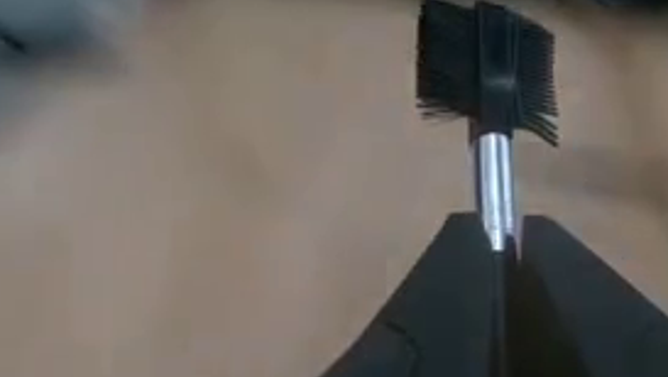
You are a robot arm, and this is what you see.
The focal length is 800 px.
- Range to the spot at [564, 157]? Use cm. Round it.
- Approximately 37 centimetres.
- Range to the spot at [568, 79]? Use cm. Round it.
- Approximately 44 centimetres.
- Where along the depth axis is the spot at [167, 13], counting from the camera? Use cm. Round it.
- Approximately 50 centimetres.
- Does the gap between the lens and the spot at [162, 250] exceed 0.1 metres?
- Yep.
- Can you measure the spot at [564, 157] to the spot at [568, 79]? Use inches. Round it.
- Approximately 3 inches.
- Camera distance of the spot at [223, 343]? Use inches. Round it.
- Approximately 11 inches.
